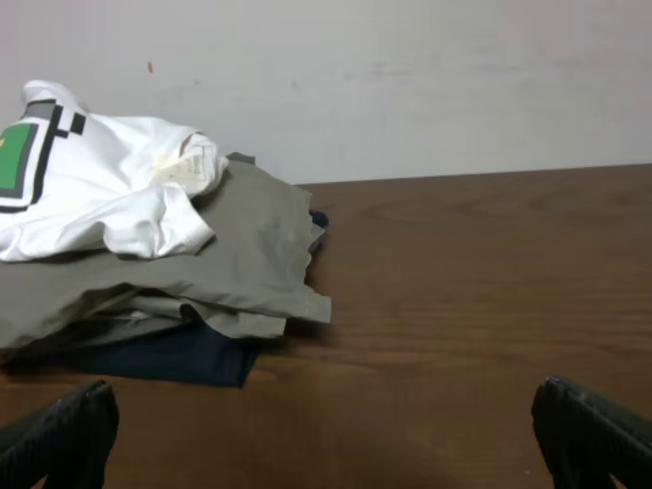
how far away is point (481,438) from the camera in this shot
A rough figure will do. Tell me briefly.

The distance between the lens and point (481,438) is 27 cm.

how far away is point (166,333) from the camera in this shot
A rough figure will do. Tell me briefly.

The distance between the lens and point (166,333) is 32 cm.

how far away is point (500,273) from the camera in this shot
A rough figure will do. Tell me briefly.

The distance between the lens and point (500,273) is 42 cm.

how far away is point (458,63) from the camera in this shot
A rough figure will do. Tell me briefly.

The distance between the lens and point (458,63) is 55 cm.

